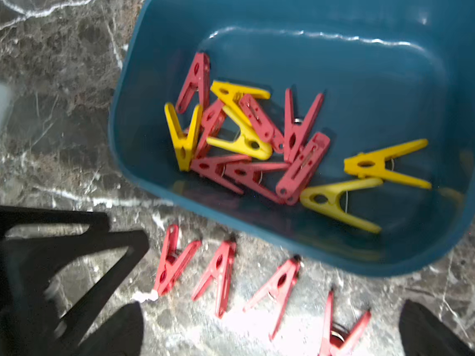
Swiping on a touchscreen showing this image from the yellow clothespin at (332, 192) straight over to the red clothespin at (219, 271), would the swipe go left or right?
left
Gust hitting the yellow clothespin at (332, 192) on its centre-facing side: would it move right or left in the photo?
right
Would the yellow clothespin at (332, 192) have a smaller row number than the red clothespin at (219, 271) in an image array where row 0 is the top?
yes
